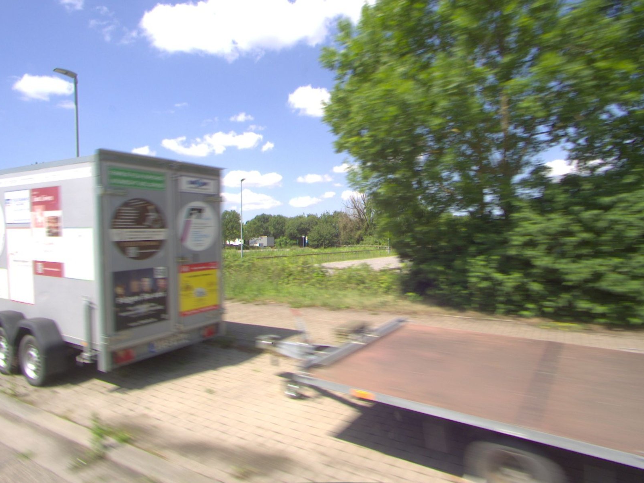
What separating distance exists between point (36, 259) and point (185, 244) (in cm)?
167

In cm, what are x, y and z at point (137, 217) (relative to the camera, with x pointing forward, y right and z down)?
(430, -195, -24)

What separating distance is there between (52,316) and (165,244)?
4.78ft

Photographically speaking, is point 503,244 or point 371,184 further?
point 371,184

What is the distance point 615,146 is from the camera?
8891 millimetres

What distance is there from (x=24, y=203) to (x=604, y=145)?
1260 cm

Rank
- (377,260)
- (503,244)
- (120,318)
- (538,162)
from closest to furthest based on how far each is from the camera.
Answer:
(120,318), (503,244), (538,162), (377,260)

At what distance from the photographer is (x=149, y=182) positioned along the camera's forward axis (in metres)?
4.45

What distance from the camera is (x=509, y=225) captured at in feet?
25.8

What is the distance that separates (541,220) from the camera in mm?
6304

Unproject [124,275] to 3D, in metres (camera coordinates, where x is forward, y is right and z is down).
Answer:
(4.19, -2.04, 0.34)

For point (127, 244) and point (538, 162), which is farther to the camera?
point (538, 162)

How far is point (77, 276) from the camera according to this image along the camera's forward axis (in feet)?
13.9

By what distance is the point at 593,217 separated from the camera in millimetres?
5606

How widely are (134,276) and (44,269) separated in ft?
3.85

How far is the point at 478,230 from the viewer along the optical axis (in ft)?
25.7

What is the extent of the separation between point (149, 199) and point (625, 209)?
6.60 metres

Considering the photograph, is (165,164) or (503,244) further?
(503,244)

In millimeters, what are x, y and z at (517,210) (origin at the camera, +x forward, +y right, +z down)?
(7531, 3821, -579)

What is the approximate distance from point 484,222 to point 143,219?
6180 millimetres

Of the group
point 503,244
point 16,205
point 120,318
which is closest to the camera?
point 120,318

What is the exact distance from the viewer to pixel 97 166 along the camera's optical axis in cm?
394

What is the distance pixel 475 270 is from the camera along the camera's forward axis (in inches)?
264
